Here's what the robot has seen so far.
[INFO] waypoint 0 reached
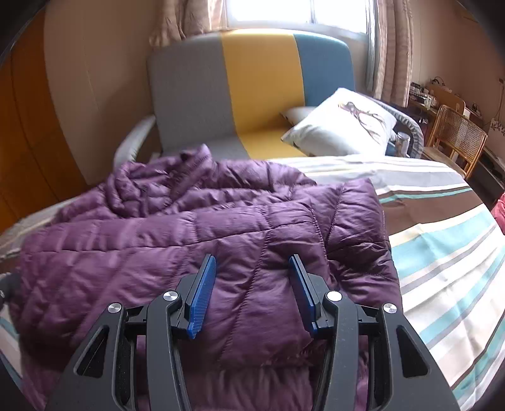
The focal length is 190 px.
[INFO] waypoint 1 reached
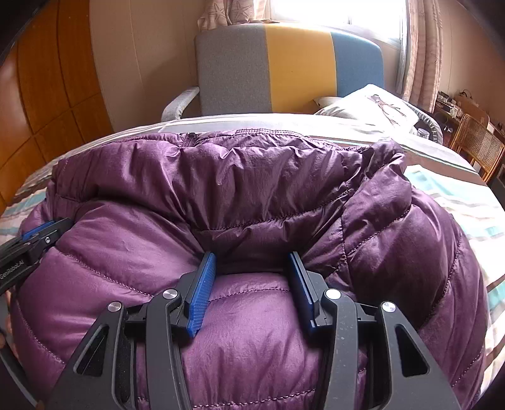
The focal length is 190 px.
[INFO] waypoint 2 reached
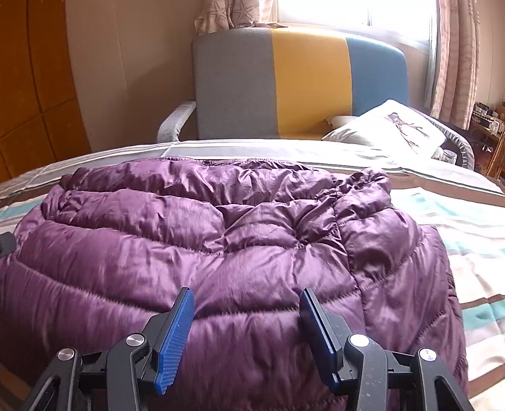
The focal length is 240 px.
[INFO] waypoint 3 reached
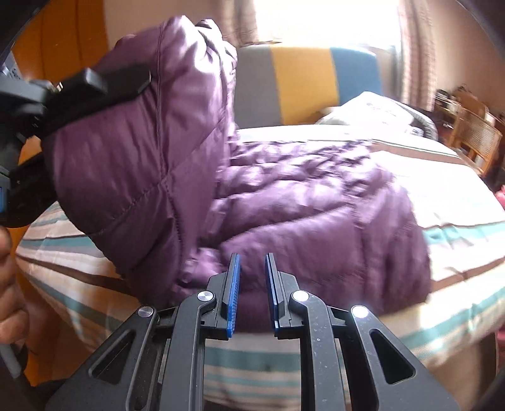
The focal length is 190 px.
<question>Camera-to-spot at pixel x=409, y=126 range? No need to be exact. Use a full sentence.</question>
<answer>The distance from the camera to the spot at pixel x=409, y=126 is 0.68 m.</answer>
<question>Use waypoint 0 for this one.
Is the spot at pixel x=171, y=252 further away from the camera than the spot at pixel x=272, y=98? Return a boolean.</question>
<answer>False</answer>
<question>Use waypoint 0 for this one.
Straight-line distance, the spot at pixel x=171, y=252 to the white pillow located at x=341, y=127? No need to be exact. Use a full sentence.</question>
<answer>distance from the spot at pixel x=171, y=252 to the white pillow located at x=341, y=127 is roughly 0.61 m</answer>
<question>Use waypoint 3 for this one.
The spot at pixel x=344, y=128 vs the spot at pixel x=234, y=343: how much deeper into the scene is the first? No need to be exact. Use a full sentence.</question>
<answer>How much farther the spot at pixel x=344, y=128 is than the spot at pixel x=234, y=343 from the camera: 0.31 m.</answer>
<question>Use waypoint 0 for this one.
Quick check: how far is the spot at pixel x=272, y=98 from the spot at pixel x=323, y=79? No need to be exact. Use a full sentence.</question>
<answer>The distance of the spot at pixel x=272, y=98 from the spot at pixel x=323, y=79 is about 0.32 m.</answer>
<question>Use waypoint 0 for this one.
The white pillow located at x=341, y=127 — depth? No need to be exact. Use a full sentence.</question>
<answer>The distance from the camera to the white pillow located at x=341, y=127 is 0.54 m.</answer>
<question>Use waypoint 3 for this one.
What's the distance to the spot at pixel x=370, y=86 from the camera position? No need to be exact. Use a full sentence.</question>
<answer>The spot at pixel x=370, y=86 lies at roughly 0.90 m from the camera.</answer>
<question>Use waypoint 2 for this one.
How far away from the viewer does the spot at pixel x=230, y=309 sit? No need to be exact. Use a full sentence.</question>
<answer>The spot at pixel x=230, y=309 has a depth from the camera of 0.11 m.</answer>
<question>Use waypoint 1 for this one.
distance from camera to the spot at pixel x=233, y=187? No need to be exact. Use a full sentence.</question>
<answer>The range from the camera to the spot at pixel x=233, y=187 is 0.12 m.</answer>
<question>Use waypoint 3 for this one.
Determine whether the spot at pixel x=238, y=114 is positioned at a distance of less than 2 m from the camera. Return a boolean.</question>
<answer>True</answer>
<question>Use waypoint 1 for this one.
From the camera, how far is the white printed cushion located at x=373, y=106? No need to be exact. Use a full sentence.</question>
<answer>The camera is separated from the white printed cushion located at x=373, y=106 by 0.56 m.</answer>
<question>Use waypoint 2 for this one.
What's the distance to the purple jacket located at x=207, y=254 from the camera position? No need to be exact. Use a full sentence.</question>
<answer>The distance between the camera and the purple jacket located at x=207, y=254 comes out to 0.15 m.</answer>
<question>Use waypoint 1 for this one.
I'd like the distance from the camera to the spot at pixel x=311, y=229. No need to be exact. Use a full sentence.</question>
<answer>The photo places the spot at pixel x=311, y=229 at a depth of 0.12 m.</answer>
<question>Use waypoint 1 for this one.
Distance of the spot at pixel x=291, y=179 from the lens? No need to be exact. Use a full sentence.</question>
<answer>The spot at pixel x=291, y=179 appears at a camera distance of 0.12 m.</answer>
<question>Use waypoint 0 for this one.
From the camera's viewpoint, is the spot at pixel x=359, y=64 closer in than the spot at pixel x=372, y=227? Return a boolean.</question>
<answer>False</answer>
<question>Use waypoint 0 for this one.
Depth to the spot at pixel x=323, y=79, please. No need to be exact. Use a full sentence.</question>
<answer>The range from the camera to the spot at pixel x=323, y=79 is 0.81 m.</answer>
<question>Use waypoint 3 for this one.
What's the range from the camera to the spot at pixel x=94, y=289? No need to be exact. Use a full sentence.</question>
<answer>The photo places the spot at pixel x=94, y=289 at a depth of 0.17 m.</answer>
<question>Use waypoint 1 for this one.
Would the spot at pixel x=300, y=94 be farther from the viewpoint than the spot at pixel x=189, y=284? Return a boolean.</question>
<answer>True</answer>
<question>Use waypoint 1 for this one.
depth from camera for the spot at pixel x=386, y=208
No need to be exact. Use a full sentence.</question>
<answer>The spot at pixel x=386, y=208 has a depth from the camera of 0.09 m.</answer>
